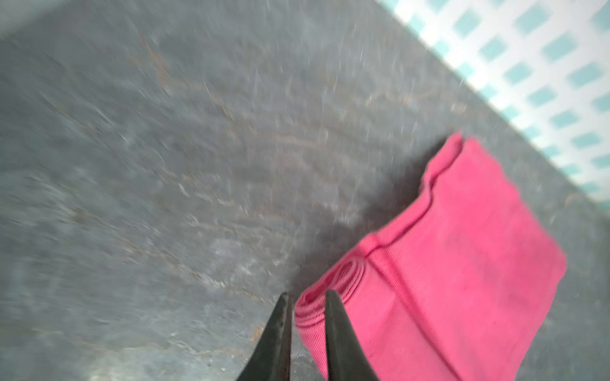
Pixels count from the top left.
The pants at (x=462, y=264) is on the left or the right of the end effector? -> right
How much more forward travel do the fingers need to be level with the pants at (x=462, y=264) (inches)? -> 4.4 in
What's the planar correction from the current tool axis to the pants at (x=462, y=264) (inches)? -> 6.7 in to the right, then 3.7 in down
